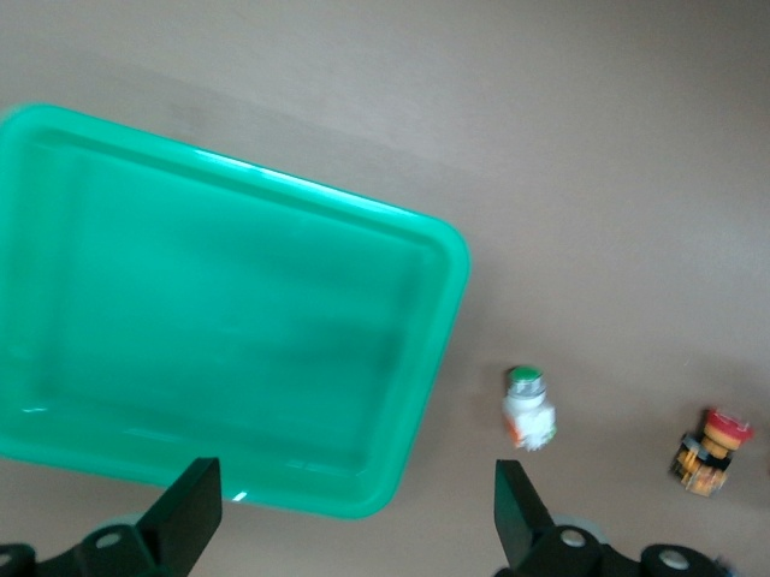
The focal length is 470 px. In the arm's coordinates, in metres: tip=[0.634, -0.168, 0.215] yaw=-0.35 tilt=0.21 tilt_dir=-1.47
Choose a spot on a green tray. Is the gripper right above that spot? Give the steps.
Green tray: at (205, 303)
Spot straight below the gripper: (349, 296)
Offset right in the picture: about -0.116 m
Offset up in the picture: about -0.001 m
Picture right, in the arm's axes = (cos(yaw), sin(yaw)) = (cos(-0.35), sin(-0.35)) = (0.939, -0.343)
Picture up, in the arm's axes = (-sin(yaw), cos(yaw)) = (0.343, 0.939)
Move = offset right * picture right + offset up * picture up = -0.116 * (0.939, -0.343) + (-0.001) * (0.343, 0.939) = (-0.109, 0.039) m
Target = tip + move = (0.634, -0.168) + (-0.109, 0.039) = (0.525, -0.129) m
Length of the move = sqrt((-0.109)^2 + 0.039^2) = 0.116 m
Lined up (within 0.02 m)? 0.116 >= 0.02, so no
